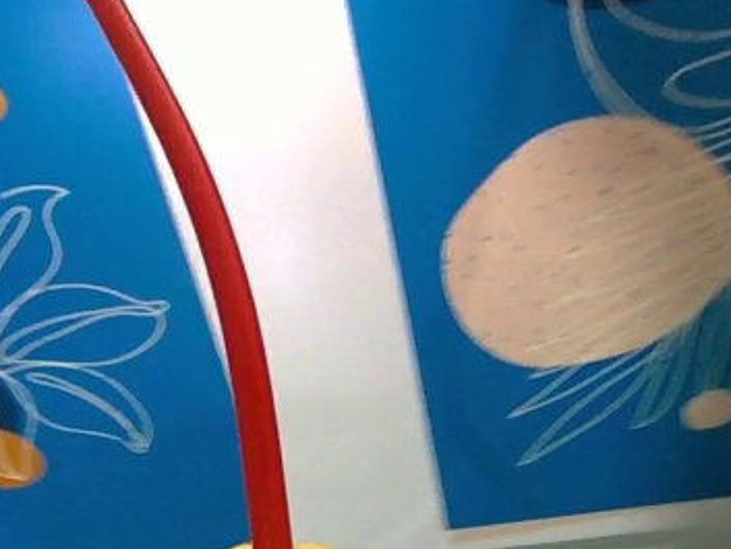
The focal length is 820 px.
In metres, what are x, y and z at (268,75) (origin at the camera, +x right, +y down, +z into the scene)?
(-0.053, -0.106, 0.435)

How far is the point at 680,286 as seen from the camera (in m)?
0.515

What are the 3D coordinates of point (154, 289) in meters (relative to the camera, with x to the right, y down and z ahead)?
(-0.133, 0.009, 0.503)

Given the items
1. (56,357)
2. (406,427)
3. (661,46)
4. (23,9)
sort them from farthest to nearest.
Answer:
(406,427) → (56,357) → (661,46) → (23,9)

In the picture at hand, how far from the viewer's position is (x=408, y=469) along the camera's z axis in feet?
1.947

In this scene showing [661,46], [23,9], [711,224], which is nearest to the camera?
[23,9]

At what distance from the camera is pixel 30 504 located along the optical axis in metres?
0.605

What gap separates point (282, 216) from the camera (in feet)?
1.575

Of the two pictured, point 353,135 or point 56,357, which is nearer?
point 353,135

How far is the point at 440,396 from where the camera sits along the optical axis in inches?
21.93

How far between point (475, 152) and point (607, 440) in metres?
0.243

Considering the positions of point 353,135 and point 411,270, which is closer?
point 353,135

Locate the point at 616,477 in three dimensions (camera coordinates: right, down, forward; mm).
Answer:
(177, 145, 601)

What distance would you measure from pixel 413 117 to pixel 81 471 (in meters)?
0.359

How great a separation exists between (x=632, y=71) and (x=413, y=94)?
0.114 m

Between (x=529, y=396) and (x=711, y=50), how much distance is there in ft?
0.788

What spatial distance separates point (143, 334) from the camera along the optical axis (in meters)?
0.522

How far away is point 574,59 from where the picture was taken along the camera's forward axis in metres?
0.438

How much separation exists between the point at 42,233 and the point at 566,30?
1.044 feet

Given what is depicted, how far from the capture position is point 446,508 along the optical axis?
615mm

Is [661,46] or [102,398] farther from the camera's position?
[102,398]

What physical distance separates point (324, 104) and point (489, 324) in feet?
0.588

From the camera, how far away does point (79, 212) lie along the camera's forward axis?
0.472 meters
